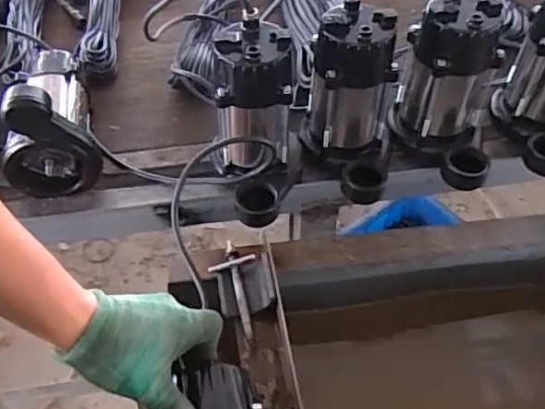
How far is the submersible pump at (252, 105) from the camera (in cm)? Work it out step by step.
Edges: (252, 10), (252, 227)
True span ≈ 25.6 cm
Apparent span = 227 - 10 = 217 px
Focal length ≈ 560 px
Depth = focal length × true span / apparent span = 560 × 25.6 / 217 = 66.1 cm
